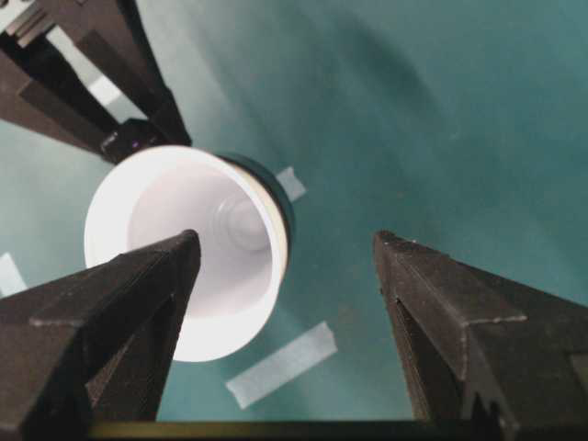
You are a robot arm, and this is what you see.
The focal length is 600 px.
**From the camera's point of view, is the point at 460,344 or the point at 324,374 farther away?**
the point at 324,374

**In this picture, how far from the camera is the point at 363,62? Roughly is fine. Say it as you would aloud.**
thirty-five centimetres

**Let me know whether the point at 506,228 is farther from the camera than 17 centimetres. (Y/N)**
Y

